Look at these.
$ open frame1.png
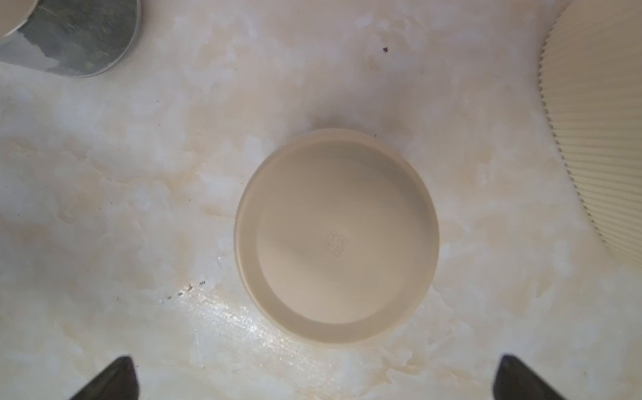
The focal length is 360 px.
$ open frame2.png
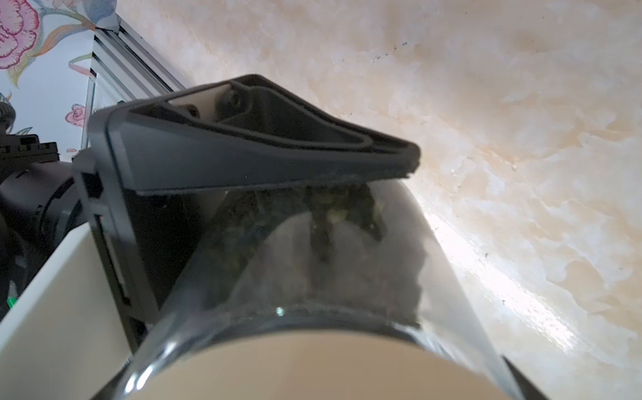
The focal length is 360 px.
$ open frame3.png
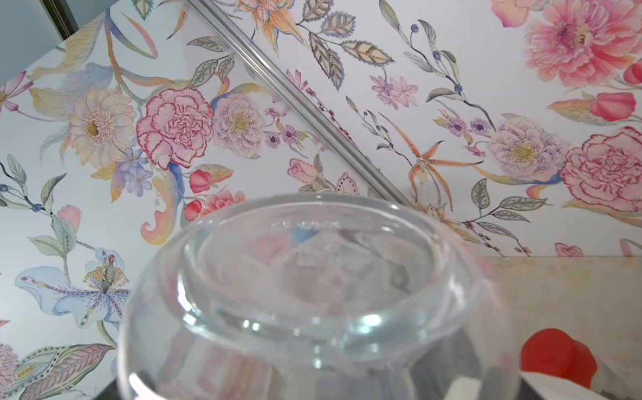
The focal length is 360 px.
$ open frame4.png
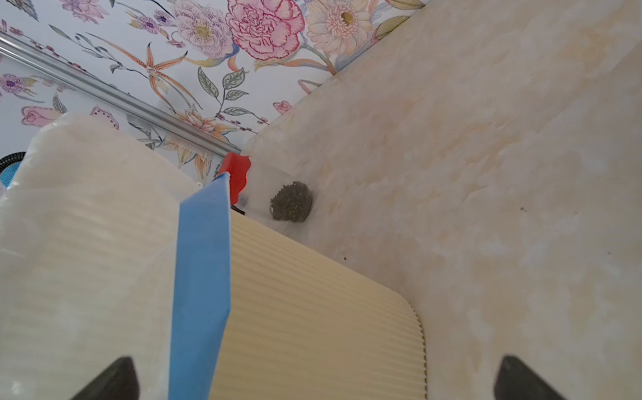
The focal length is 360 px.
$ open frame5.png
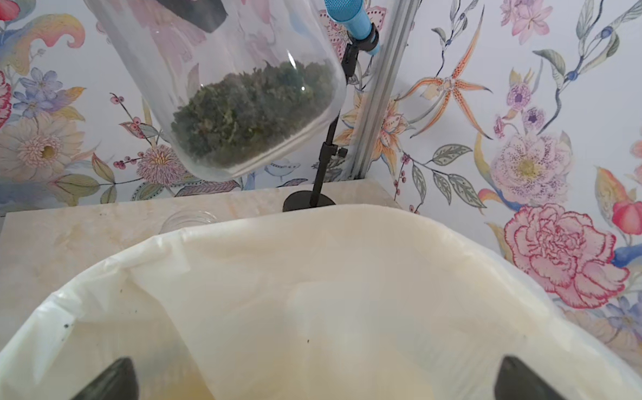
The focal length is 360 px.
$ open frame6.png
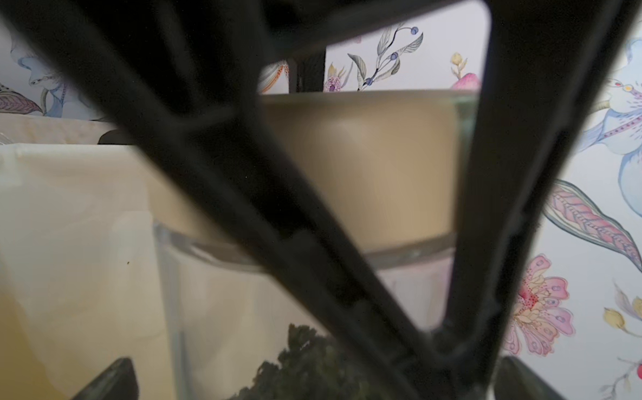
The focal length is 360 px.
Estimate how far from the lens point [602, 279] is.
48.1 cm
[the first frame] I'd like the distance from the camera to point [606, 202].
23.2 cm
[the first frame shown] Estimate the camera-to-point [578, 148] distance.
23.3 cm
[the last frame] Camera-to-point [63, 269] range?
24.5 cm
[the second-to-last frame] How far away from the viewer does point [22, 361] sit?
12.1 cm
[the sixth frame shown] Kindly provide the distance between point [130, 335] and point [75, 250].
10.0 cm
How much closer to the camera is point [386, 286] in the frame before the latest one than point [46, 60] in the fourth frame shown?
53.1 cm
